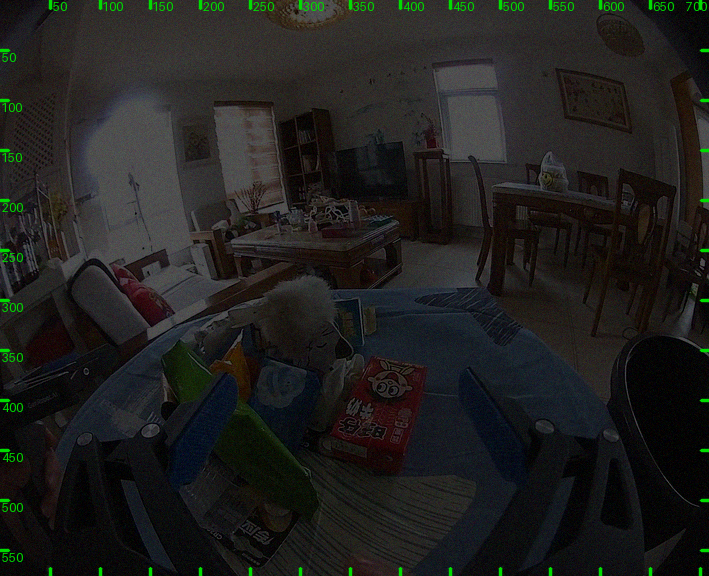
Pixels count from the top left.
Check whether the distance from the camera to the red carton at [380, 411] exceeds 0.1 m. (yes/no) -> yes
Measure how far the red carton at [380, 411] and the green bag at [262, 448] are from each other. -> 0.09 m
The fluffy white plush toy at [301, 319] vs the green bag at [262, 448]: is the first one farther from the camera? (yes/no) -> yes
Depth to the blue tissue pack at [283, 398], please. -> 0.19 m
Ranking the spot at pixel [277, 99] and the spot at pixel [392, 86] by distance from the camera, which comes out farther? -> the spot at pixel [277, 99]
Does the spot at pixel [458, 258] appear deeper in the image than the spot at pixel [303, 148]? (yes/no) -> no
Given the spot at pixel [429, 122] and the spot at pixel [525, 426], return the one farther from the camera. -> the spot at pixel [429, 122]
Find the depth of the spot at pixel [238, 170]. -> 3.48 m
